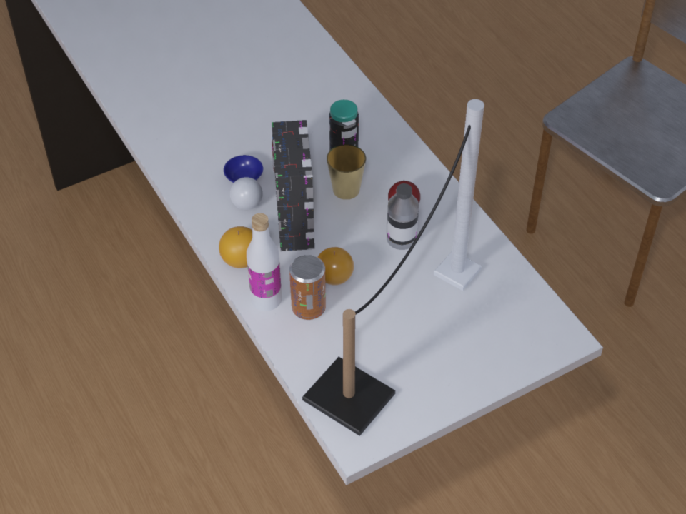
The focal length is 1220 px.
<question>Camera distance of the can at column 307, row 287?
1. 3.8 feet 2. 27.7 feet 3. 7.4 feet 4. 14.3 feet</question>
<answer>3</answer>
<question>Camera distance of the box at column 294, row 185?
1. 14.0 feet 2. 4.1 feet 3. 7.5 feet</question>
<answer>3</answer>
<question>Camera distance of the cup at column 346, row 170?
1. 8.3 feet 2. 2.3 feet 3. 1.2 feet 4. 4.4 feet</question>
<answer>1</answer>
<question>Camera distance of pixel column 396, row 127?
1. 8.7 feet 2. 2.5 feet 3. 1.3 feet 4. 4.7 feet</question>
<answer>1</answer>
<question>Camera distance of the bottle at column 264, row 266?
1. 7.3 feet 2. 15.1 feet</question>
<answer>1</answer>
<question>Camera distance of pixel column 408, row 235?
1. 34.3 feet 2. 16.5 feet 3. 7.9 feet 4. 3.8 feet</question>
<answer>3</answer>
